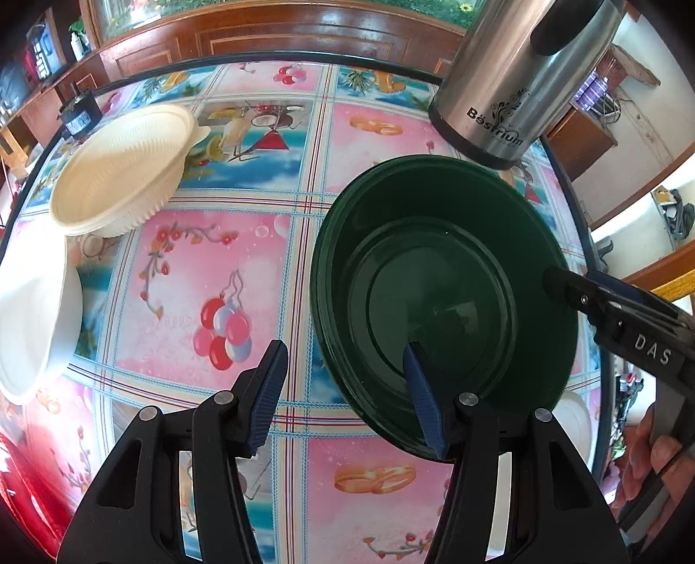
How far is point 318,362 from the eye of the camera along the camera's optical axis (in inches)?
5.97

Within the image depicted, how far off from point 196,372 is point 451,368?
0.532ft

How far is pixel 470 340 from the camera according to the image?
170mm

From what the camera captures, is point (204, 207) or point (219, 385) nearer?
point (219, 385)

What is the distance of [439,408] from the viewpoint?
72mm

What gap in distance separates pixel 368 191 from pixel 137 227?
176mm

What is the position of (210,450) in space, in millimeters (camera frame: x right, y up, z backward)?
(-34, -42, -52)

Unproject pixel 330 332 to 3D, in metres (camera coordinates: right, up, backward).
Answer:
(-0.005, -0.019, -0.101)

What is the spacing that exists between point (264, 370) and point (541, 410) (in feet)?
0.324

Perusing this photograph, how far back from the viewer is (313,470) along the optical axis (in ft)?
0.426

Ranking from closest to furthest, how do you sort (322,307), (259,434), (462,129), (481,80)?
(259,434) → (322,307) → (481,80) → (462,129)

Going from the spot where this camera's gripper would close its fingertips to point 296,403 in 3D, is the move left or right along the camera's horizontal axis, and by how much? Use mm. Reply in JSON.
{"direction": "left", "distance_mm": 27}

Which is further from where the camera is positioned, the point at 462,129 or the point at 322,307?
the point at 462,129

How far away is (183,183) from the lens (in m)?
0.176

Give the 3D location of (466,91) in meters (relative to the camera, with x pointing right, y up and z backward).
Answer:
(0.110, 0.175, -0.178)

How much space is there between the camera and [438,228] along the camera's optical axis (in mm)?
186

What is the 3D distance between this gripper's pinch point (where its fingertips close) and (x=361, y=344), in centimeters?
2.9

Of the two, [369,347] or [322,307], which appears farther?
[369,347]

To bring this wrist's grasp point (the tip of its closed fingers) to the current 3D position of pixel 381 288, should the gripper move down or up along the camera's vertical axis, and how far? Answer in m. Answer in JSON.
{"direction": "up", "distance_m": 0.032}

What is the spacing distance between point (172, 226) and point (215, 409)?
152 millimetres

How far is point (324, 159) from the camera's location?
201mm

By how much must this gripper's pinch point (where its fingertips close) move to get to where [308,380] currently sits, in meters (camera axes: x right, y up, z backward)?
(-0.021, -0.021, -0.017)

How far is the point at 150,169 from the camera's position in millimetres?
176

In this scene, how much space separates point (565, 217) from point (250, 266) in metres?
0.346

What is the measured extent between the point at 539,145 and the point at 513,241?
26.7 cm

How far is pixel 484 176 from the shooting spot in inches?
5.73

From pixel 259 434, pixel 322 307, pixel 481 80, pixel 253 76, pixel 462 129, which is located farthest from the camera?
pixel 253 76
